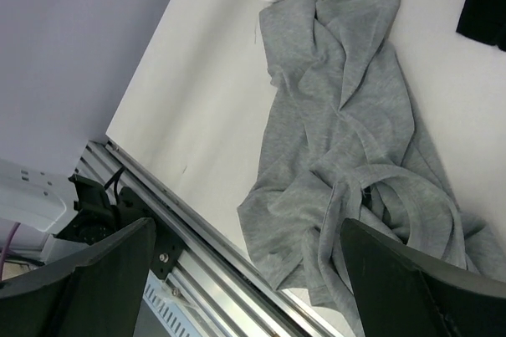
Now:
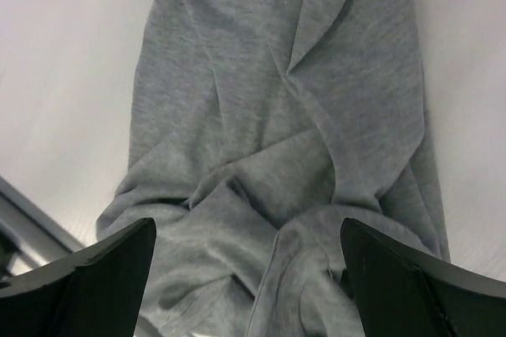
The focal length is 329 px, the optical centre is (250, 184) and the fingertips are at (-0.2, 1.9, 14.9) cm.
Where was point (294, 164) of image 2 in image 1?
[346, 154]
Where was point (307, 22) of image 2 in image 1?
[345, 87]
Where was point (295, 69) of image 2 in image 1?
[342, 108]
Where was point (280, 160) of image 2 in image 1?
[338, 153]
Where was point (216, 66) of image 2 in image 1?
[305, 120]
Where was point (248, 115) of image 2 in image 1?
[321, 137]
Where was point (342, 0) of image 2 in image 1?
[361, 74]
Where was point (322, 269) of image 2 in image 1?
[361, 201]
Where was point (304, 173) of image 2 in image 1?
[353, 159]
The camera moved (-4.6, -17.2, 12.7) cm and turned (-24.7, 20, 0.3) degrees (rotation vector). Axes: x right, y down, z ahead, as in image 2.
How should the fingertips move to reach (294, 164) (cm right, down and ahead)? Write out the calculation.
In image 1: (346, 154)
Lens distortion: small
With the camera's turn undone = (346, 154) rotated by (24.7, -20, -0.3) degrees = (231, -2)
Shift in y = -2 - 164 = -166 px
Pixels from centre = -2 - 184 = -186 px
Depth = (focal length · move down - pixels from centre · move ahead) / shift = (329 · (-17.2) - (-186) · 12.7) / (-166) = (-5658.8 - (-2362.2)) / (-166) = -3296.6 / (-166) = 19.9 cm
Right of the camera = (x - centre x) · depth / focal length = (294 - 250) · 19.9 / 329 = 2.7 cm
Down from the camera = (y - centre y) · depth / focal length = (164 - 184) · 19.9 / 329 = -1.2 cm
From the fingertips = (right, down, depth) - fingertips = (2.7, -1.2, 19.9) - (-0.2, 1.9, 14.9) = (2.9, -3.1, 5.0) cm
Is that point where the fingertips would close? no
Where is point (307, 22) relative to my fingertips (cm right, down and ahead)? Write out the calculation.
In image 1: (345, 87)
Lens distortion: small
With the camera's turn undone = (345, 87) rotated by (24.7, -20, -0.3) degrees = (234, -95)
Shift in y = -95 - 22 = -117 px
Pixels from centre = -95 - 184 = -279 px
Depth = (focal length · move down - pixels from centre · move ahead) / shift = (329 · (-17.2) - (-279) · 12.7) / (-117) = (-5658.8 - (-3543.3)) / (-117) = -2115.5 / (-117) = 18.1 cm
Right of the camera = (x - centre x) · depth / focal length = (307 - 250) · 18.1 / 329 = 3.1 cm
Down from the camera = (y - centre y) · depth / focal length = (22 - 184) · 18.1 / 329 = -8.9 cm
From the fingertips = (right, down, depth) - fingertips = (3.1, -8.9, 18.1) - (-0.2, 1.9, 14.9) = (3.3, -10.8, 3.2) cm
Is that point where the fingertips would close? no
